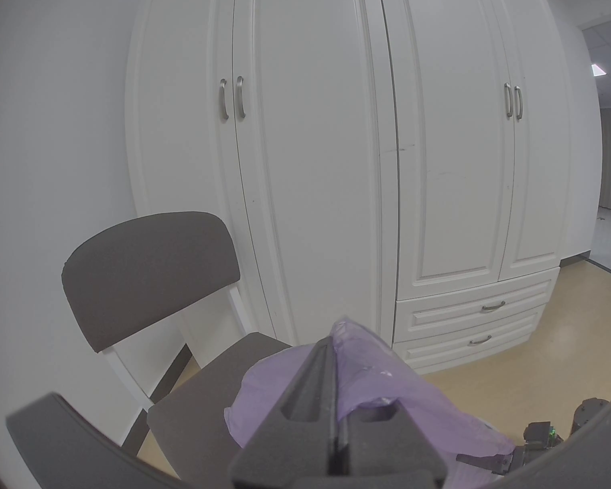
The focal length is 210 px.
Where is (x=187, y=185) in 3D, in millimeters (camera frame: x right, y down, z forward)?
(-332, -160, 536)

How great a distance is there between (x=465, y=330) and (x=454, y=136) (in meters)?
0.691

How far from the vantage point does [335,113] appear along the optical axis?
1.432 ft

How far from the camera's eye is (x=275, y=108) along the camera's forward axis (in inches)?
17.59

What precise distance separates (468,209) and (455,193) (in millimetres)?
69

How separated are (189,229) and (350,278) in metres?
0.433

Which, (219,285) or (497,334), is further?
(497,334)

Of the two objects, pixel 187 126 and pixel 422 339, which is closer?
pixel 187 126

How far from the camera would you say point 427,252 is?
0.531 meters

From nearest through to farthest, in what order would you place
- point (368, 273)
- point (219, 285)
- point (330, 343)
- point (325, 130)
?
1. point (330, 343)
2. point (325, 130)
3. point (219, 285)
4. point (368, 273)

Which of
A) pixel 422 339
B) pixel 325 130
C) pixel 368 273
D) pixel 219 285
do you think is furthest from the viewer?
pixel 422 339

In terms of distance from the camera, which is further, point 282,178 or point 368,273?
point 368,273

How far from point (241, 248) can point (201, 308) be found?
0.960 feet

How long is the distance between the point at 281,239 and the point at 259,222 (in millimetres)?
74

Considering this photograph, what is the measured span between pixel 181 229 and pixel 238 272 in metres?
0.182

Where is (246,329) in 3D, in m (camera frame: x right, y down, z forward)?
(-0.175, 0.247, 0.580)

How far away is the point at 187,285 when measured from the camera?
1.418ft

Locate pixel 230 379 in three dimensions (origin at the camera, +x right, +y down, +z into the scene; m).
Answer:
(-0.179, 0.305, 0.421)

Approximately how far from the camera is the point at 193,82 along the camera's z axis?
43.6 centimetres

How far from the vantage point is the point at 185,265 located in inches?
16.97

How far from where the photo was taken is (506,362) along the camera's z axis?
60.3 centimetres

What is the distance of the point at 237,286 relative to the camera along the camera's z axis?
24.63 inches

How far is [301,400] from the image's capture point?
0.189 ft
